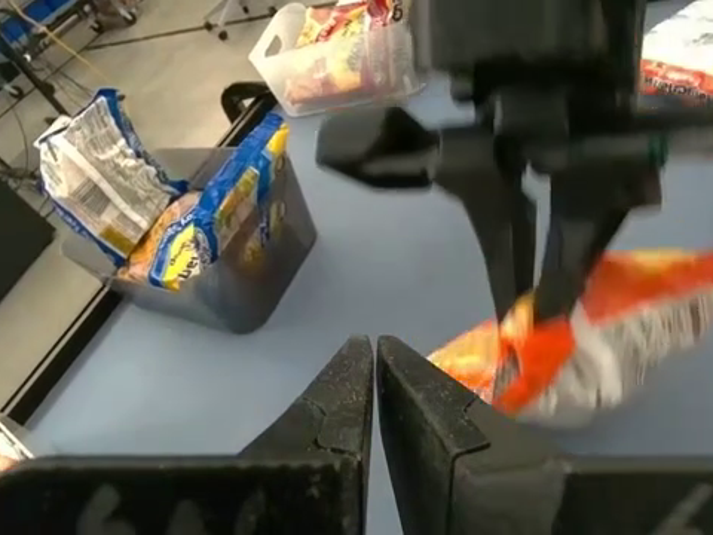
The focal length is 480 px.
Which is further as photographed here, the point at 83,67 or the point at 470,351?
the point at 83,67

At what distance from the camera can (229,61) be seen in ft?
10.588

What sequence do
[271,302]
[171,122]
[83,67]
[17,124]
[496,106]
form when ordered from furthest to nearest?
[83,67]
[17,124]
[171,122]
[271,302]
[496,106]

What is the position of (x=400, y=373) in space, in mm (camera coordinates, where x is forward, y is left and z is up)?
(85, -8, -19)

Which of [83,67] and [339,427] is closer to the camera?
[339,427]

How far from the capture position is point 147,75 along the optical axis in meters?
3.591

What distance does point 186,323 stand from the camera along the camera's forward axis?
0.412 metres

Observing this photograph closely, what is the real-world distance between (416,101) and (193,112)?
271.2cm

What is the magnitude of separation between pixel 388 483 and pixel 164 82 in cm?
372.4

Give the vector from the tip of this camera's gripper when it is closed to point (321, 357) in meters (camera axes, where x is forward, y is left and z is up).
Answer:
(0.232, 0.029, -0.044)

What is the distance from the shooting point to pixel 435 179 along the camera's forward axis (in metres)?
0.184

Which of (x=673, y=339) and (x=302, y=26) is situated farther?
(x=302, y=26)

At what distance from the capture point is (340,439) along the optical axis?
62 mm

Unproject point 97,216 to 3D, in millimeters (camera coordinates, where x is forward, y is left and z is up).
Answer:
(402, 224, 44)

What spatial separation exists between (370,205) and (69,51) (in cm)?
473.8

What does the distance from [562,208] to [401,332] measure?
18.2 cm

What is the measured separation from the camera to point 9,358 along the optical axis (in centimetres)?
192.9

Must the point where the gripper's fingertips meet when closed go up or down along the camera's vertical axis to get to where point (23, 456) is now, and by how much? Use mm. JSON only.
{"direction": "down", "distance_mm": 90}

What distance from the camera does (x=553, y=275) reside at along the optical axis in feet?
0.562

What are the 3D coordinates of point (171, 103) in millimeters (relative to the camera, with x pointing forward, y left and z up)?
(3110, 1223, 1083)

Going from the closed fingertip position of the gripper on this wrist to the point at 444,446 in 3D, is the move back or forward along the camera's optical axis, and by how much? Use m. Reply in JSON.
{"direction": "back", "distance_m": 0.048}

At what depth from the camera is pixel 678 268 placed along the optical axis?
0.182 metres

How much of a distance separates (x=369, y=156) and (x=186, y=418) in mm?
250

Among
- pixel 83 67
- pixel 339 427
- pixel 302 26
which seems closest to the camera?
pixel 339 427

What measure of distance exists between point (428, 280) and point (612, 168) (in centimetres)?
20.7

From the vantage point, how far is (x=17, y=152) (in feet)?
10.146

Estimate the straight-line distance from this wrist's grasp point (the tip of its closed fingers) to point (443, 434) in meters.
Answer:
0.047
